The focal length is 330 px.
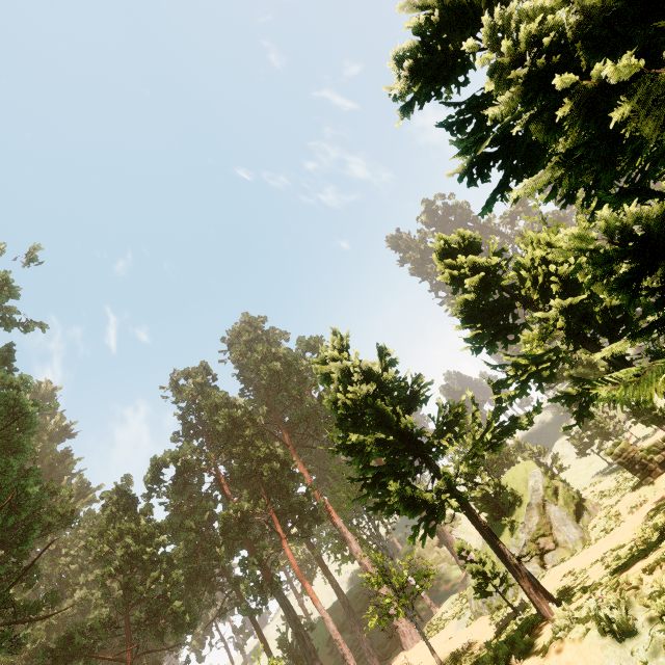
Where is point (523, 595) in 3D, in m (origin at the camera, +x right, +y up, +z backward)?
(9.96, -13.76, -17.38)

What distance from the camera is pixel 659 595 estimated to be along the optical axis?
5.42 m

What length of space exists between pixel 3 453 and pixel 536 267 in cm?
2880

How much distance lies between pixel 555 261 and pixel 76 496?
69.7 meters

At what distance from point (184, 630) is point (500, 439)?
24.9 meters

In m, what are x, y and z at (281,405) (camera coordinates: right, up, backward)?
(-6.36, -9.05, -41.09)

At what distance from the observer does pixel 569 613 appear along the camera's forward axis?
6.50 metres

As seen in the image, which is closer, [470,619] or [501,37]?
[501,37]

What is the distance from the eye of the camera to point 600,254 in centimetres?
189

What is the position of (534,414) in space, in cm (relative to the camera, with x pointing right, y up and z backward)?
(606, -245, -997)

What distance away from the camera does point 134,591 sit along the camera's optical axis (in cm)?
2247

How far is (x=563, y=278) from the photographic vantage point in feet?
23.5

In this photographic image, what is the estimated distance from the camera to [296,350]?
5038cm

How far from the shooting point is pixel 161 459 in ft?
97.5

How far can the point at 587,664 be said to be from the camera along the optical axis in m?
5.53

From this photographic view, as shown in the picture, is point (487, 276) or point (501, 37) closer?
point (501, 37)

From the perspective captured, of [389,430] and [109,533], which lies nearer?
[389,430]

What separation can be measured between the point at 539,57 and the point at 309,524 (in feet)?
115

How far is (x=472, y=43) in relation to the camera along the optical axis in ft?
6.91

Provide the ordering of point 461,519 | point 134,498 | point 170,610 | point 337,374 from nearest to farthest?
point 337,374 → point 170,610 → point 134,498 → point 461,519

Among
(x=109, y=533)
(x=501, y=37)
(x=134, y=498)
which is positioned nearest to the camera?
(x=501, y=37)

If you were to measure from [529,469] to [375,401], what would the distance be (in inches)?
734

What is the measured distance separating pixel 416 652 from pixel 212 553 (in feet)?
57.5
